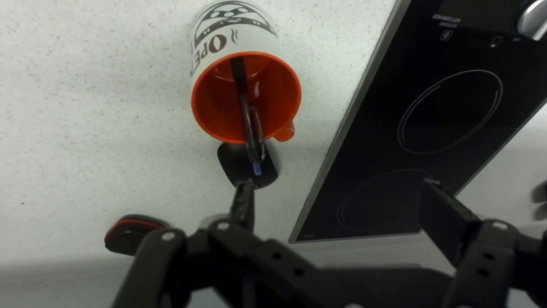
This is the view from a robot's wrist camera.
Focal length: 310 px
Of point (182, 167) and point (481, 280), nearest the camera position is point (481, 280).
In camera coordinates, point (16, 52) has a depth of 11 inches.
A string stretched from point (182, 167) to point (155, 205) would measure 3 inches.
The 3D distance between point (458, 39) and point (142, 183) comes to 16 inches.
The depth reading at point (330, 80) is 14 inches.
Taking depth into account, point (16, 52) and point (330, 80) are 12 inches apart.
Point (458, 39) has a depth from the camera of 13 inches.
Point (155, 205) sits 18 inches from the camera.
